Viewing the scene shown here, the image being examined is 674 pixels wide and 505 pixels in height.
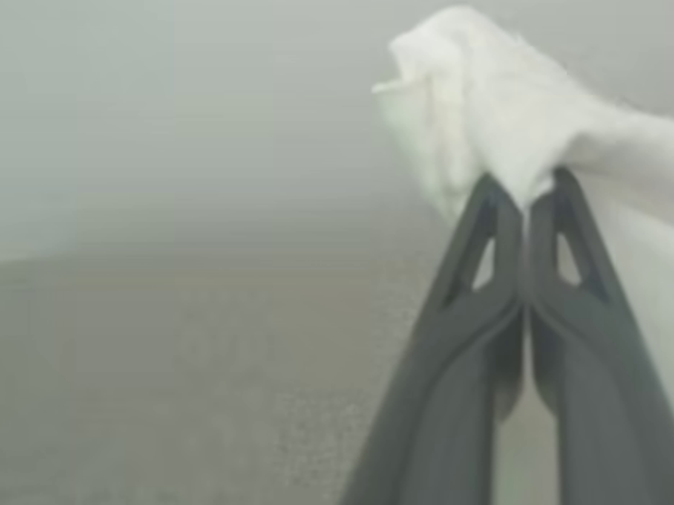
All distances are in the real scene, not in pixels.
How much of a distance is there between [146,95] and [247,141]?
0.274 ft

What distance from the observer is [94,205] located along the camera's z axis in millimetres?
726

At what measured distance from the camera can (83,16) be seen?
617 mm

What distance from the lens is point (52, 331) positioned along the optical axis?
438 millimetres

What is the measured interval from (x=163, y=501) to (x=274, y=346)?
87 mm

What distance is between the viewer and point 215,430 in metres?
0.36

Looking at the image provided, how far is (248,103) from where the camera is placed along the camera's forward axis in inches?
25.07

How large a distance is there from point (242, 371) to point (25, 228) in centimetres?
41.7

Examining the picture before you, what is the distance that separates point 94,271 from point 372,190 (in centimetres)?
25.3

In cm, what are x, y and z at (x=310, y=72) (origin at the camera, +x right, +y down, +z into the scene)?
(-2.3, -14.2, 60.8)

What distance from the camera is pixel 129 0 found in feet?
1.97

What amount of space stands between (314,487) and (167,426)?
77 mm

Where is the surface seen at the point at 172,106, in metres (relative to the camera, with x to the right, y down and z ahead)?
(-0.129, -0.119, 0.652)

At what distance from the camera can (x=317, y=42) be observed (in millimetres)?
590

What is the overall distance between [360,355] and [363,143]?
29.2 centimetres

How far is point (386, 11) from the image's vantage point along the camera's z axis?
0.56 meters

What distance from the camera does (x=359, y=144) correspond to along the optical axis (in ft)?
2.10

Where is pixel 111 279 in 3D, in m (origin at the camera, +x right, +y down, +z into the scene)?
(-0.119, 0.012, 0.469)
